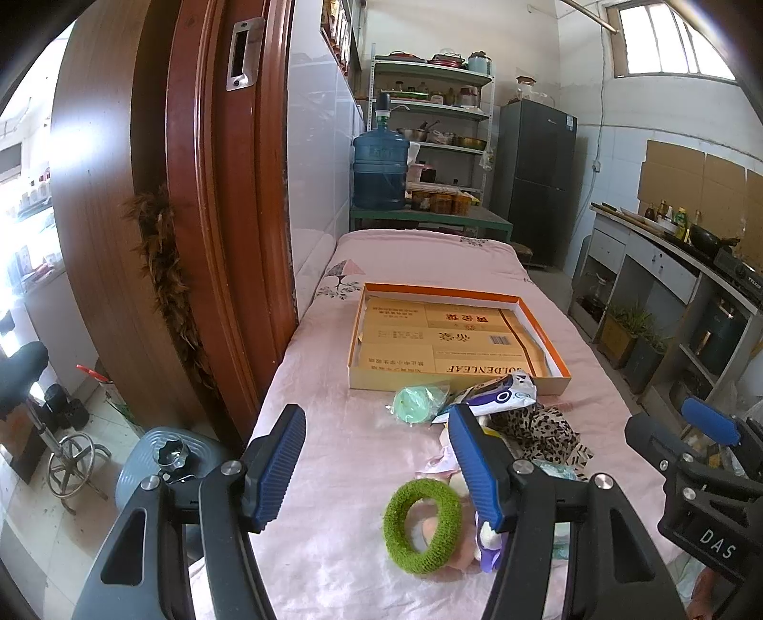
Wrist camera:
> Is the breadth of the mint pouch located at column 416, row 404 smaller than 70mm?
Yes
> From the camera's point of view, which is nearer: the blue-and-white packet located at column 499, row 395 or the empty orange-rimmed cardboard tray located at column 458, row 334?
That would be the blue-and-white packet.
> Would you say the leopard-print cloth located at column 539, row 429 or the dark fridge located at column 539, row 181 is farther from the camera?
Looks like the dark fridge.
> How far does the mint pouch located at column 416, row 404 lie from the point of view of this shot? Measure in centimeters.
About 28.8cm from the camera.
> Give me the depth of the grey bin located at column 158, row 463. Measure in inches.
Roughly 15.1in from the viewpoint.
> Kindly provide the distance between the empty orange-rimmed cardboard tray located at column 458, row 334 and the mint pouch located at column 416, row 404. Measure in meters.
About 0.189m.
